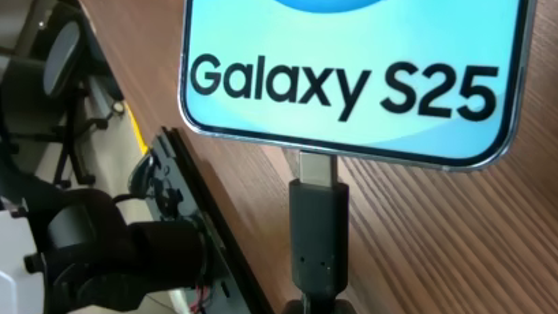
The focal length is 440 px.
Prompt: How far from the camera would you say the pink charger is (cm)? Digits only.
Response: Pink charger not visible.

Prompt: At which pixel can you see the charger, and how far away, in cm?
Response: x=318, y=239, 9.2 cm

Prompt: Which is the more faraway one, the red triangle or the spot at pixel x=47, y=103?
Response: Not in the image.

